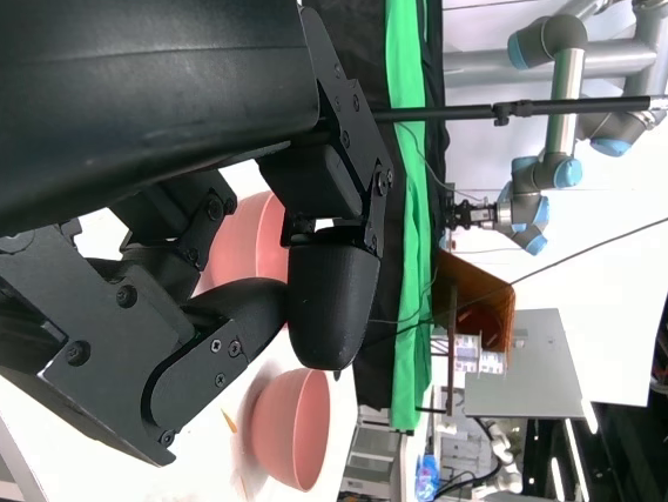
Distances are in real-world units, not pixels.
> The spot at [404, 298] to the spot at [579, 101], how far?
496 mm.
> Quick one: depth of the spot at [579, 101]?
764 mm.
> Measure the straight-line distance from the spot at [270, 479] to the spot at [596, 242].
2038 mm.
